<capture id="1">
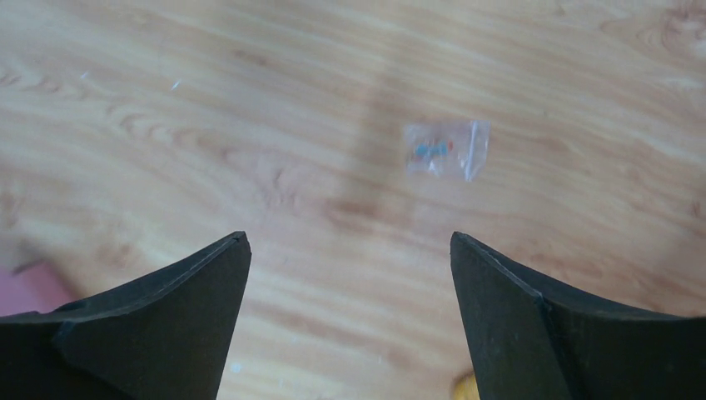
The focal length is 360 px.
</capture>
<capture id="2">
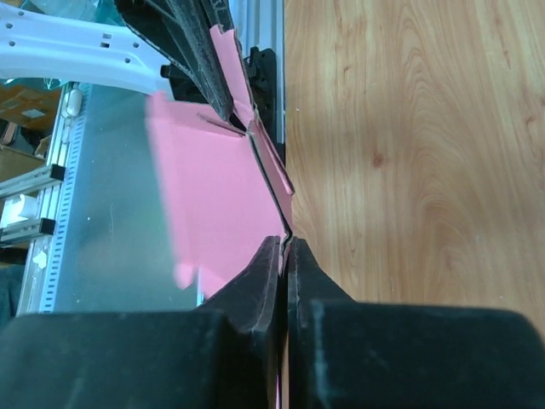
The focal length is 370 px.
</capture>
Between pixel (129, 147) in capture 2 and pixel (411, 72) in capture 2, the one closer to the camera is pixel (411, 72) in capture 2.
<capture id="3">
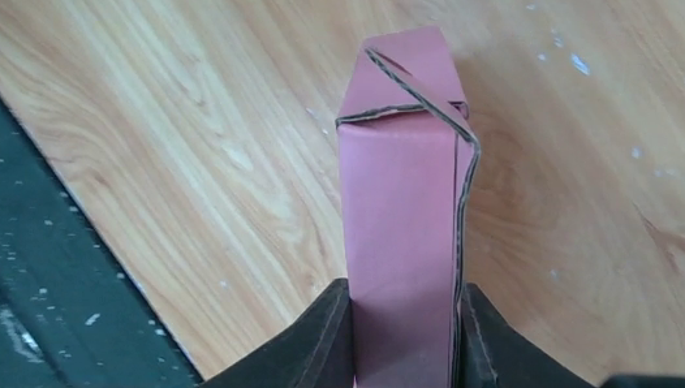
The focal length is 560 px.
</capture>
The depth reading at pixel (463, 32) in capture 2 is 0.373 m.
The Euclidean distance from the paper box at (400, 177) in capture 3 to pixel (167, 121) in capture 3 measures 0.170 m.
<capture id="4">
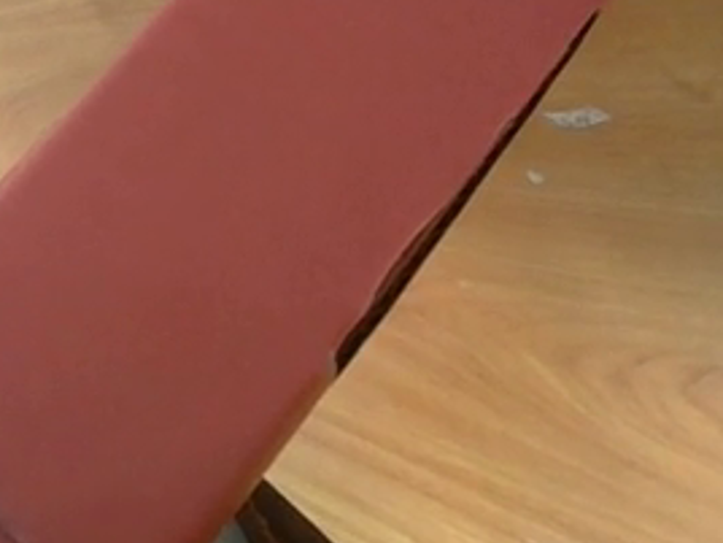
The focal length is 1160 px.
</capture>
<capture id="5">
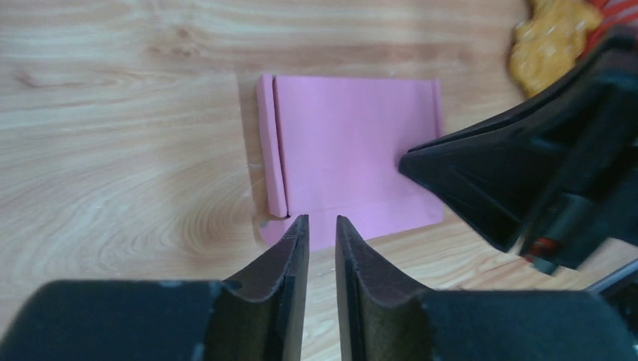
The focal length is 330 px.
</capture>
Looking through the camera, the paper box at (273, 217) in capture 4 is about 0.094 m away.
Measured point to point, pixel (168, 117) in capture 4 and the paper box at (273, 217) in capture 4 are 0.012 m apart.
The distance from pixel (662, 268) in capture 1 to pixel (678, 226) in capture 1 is 0.033 m.
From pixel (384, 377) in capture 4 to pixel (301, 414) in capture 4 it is 0.127 m.
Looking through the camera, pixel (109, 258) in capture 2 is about 0.596 m away.
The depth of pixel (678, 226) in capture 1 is 0.254 m.
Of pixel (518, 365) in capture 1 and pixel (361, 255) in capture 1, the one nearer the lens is pixel (518, 365) in capture 1.
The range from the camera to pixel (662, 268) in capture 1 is 0.260 m.
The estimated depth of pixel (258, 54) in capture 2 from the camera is 0.512 m.
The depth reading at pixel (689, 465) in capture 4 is 0.169 m.
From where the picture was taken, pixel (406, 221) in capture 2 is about 0.358 m away.
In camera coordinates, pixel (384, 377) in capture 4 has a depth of 0.220 m.
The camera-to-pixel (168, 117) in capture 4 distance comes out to 0.093 m.
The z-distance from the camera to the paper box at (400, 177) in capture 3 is 0.107 m.
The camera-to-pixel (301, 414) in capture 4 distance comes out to 0.093 m.
